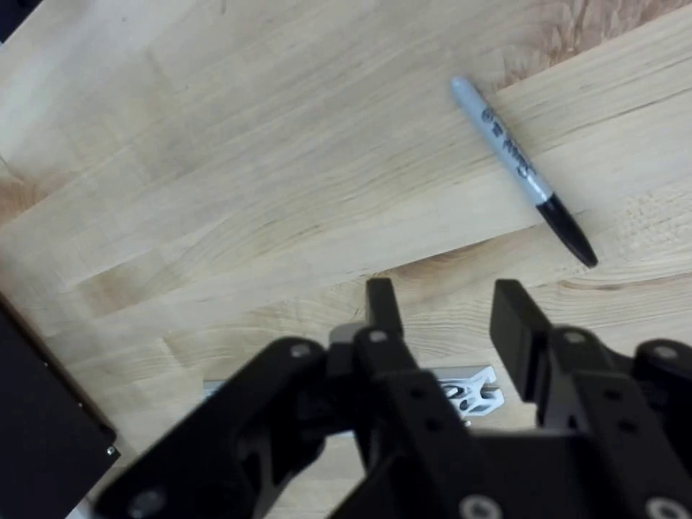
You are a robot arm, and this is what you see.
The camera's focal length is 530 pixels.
Between the point at (8,171) and the point at (688,58), how far is it, in millimetres? Reply in plain English. Straight-line distance, the point at (688,58) to the point at (8,171): 531 mm.
Please verify whether the lens is less than 30 mm from the point at (657,491). Return a boolean. false
Camera-to-point at (473,455) range, in millimetres? Tell me briefly. The depth at the point at (473,455) is 79 mm.
camera to the point at (8,171) distance pls
Use millimetres. Use a full sentence. The z-distance from the camera to the point at (8,171) is 490 mm.
Along the viewing direction, how far away is the point at (328,298), in millimetres? Tell me briefly. The depth at the point at (328,298) is 424 mm.
What's the distance between the point at (632,449) and the point at (657,491), in millimetres? Use a full sentence. The distance from the point at (632,449) to the point at (657,491) is 11 mm.
